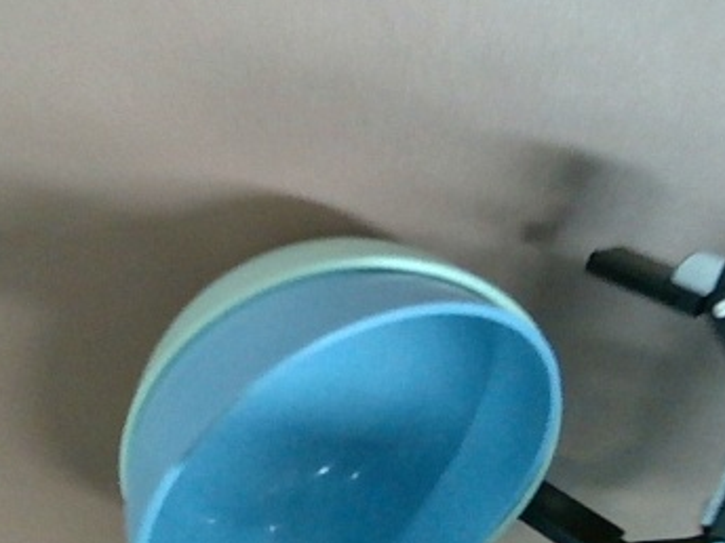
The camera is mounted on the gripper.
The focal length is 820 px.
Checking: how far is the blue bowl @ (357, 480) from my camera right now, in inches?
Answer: Depth: 11 inches.
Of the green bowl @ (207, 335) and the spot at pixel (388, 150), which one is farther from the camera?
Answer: The spot at pixel (388, 150).
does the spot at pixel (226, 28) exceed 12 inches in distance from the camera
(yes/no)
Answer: No
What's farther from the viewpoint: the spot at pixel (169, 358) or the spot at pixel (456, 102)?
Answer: It would be the spot at pixel (456, 102).
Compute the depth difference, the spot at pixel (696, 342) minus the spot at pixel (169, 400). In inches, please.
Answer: Something like 5 inches.
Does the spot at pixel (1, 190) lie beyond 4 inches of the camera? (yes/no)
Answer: Yes
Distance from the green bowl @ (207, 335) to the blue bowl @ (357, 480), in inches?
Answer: ~4 inches
